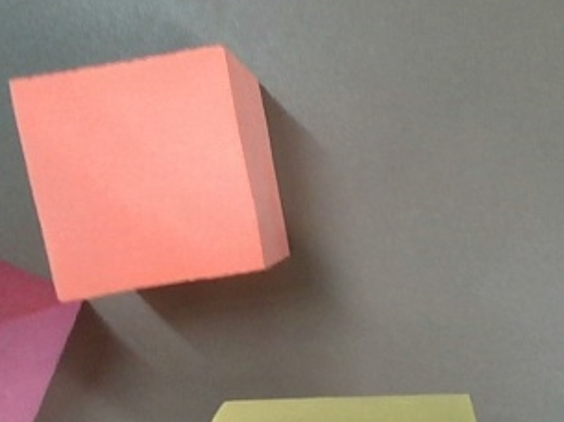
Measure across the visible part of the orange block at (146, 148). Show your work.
Actual size ≈ 6.1 cm
Edges: (131, 60), (169, 283)
Apparent size = √((169 - 131)² + (283 - 60)²) = 226 px
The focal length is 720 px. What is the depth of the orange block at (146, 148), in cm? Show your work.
Depth = focal length × actual size / apparent size = 720 × 6.1 / 226 = 19.4 cm
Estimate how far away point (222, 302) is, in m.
0.259
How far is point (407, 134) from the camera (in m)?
0.254
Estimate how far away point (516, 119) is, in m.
0.254
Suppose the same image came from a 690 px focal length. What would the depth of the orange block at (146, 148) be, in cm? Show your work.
Depth = focal length × actual size / apparent size = 690 × 6.1 / 226 = 18.6 cm
